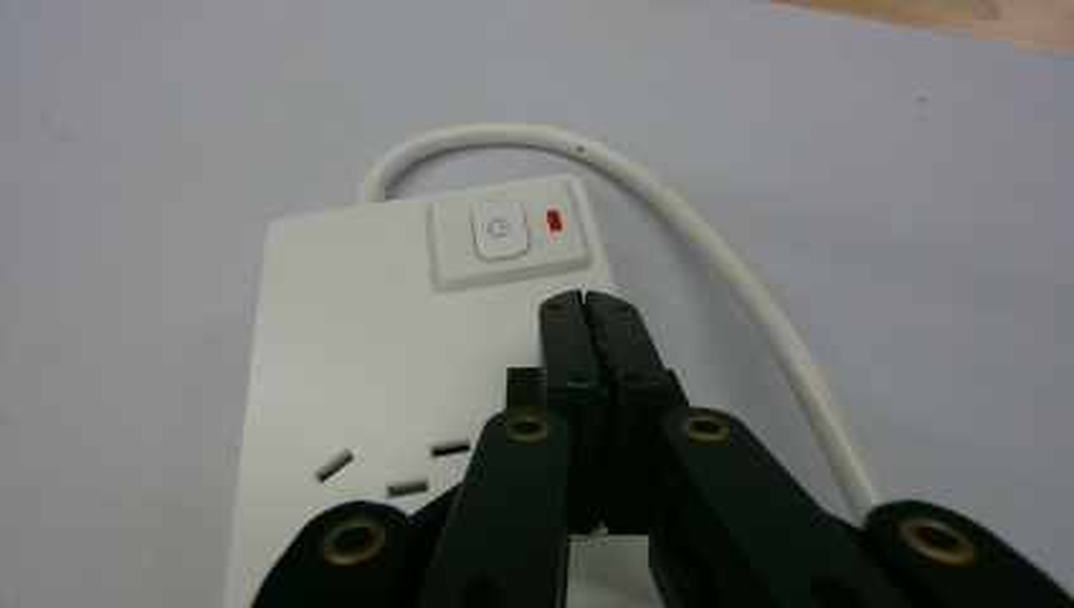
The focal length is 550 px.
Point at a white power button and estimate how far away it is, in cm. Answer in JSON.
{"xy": [502, 234], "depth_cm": 13.3}
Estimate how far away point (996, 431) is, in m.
0.130
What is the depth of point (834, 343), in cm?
14.4
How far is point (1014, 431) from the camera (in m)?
0.130
